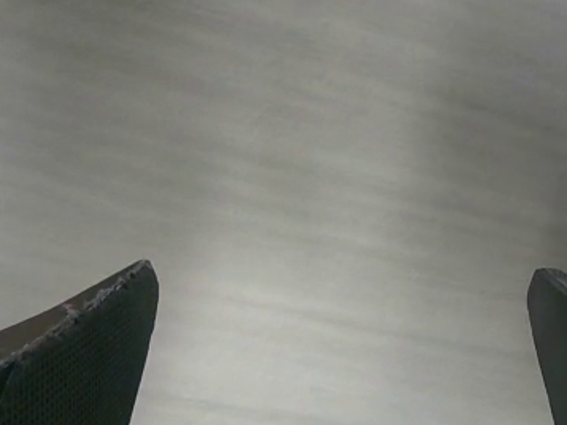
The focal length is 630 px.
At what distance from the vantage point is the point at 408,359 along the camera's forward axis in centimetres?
39.5

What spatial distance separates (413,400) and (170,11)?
28.3 cm

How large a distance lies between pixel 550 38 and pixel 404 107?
11.0 centimetres

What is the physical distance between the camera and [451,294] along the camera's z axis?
0.394 meters

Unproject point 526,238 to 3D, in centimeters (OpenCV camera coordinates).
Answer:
(16.0, 1.7, 39.5)

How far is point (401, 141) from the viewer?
386 millimetres

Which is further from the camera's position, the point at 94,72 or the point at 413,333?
the point at 413,333

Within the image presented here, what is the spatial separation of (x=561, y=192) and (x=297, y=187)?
0.576 feet

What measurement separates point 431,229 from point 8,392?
0.329 meters

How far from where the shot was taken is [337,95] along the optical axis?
15.01 inches

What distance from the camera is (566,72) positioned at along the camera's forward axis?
1.283 feet

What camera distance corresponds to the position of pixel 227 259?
38.3 cm

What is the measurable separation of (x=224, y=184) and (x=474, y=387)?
0.208 meters

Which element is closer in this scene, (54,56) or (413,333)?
(54,56)

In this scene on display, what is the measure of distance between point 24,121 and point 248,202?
13.3 centimetres

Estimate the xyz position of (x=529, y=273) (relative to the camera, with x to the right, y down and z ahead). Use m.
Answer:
(0.163, 0.041, 0.397)

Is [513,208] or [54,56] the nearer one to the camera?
[54,56]

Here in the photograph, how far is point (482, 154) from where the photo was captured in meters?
0.390

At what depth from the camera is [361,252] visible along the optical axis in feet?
1.274

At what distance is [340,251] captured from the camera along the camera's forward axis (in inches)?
15.25

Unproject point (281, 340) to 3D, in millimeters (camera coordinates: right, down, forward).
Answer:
(0, 78, 388)
